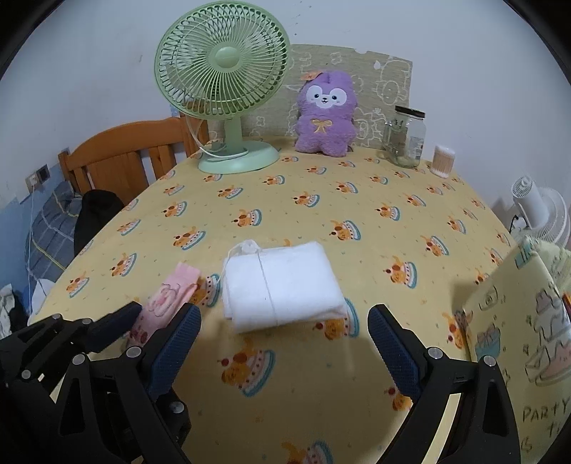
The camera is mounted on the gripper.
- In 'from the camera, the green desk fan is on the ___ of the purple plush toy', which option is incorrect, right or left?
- right
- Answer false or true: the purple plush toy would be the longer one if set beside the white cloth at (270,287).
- true
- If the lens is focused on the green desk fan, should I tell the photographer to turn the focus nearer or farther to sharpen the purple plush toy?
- farther
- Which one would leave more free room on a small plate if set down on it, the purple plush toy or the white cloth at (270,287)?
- the white cloth
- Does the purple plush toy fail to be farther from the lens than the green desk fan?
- no
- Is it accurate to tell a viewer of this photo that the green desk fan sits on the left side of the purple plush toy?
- yes
